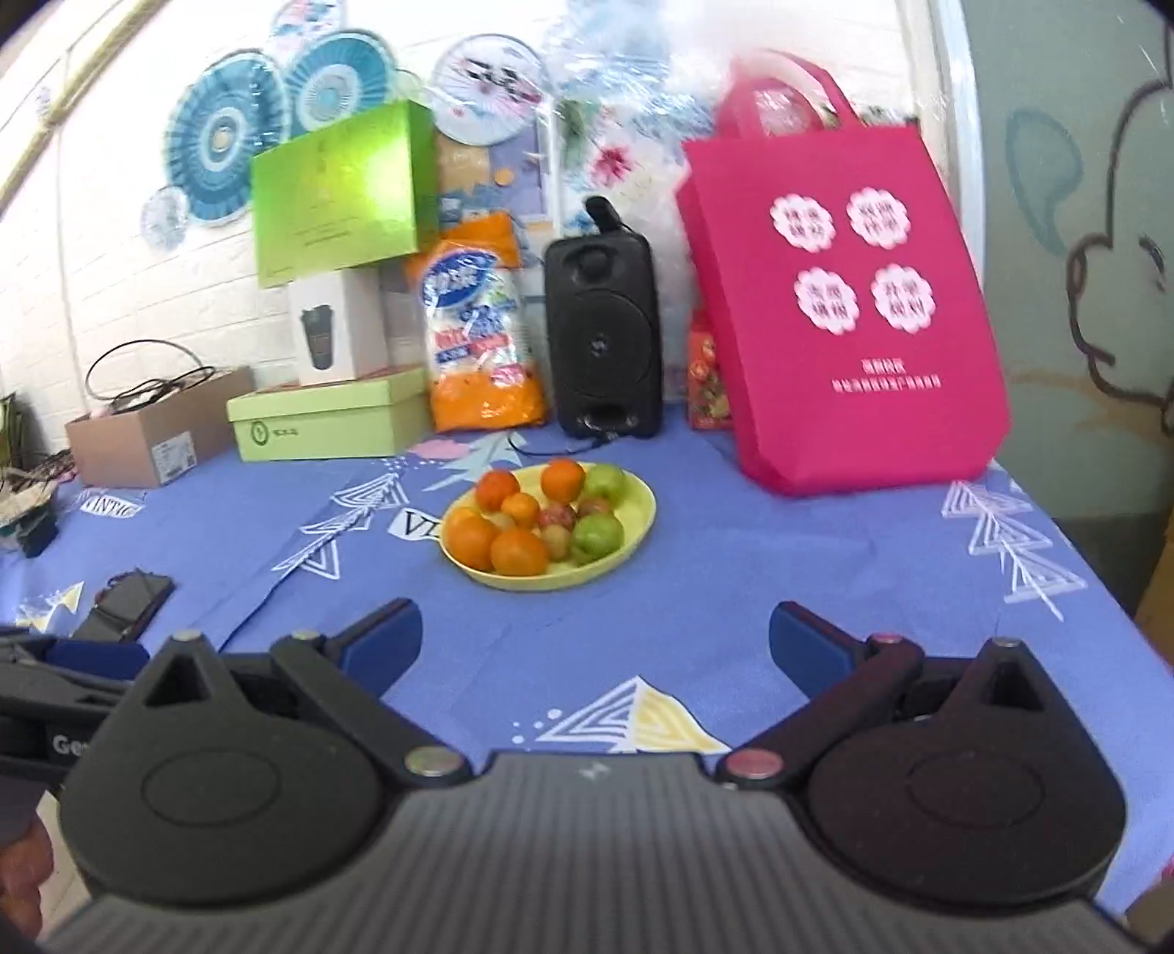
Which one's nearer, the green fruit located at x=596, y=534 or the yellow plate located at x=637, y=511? the green fruit
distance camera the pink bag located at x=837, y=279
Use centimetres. about 48.8 centimetres
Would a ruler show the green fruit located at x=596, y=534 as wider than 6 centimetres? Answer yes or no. no
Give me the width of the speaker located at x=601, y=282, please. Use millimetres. about 122 millimetres
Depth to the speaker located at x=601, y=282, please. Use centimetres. about 55.7 centimetres
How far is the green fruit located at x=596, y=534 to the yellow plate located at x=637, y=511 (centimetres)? about 7.4 centimetres
